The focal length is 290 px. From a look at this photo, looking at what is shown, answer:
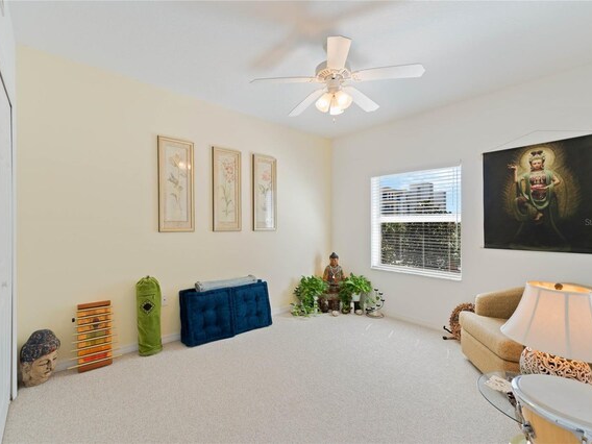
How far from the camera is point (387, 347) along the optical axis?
306cm

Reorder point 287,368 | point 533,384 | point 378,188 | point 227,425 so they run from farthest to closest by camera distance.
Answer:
point 378,188 > point 287,368 > point 227,425 > point 533,384

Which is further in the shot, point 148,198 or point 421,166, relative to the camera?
point 421,166

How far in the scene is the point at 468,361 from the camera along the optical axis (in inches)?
109

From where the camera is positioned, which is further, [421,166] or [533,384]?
[421,166]

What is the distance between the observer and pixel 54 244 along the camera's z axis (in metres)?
2.46

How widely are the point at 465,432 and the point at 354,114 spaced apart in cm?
341

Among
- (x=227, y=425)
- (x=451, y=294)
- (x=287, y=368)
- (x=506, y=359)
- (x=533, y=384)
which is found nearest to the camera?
(x=533, y=384)

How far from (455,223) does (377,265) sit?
1276 millimetres

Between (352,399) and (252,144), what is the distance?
10.4ft

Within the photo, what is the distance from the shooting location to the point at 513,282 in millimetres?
3060

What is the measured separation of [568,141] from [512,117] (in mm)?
553

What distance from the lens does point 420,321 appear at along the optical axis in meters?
3.79

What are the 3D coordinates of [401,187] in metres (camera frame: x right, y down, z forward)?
(1.50, -0.50, 4.10)

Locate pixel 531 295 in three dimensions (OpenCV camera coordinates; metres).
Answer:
(1.22, 0.38, 1.52)

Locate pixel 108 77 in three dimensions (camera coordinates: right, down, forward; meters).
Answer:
(-1.83, -1.41, 2.75)

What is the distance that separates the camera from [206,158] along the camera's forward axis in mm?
3481

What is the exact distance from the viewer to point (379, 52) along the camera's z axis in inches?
95.1

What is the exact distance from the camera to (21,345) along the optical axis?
2.30 m

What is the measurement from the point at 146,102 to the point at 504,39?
329 cm

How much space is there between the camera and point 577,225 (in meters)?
2.66

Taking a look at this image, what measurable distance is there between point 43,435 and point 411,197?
4.23 metres
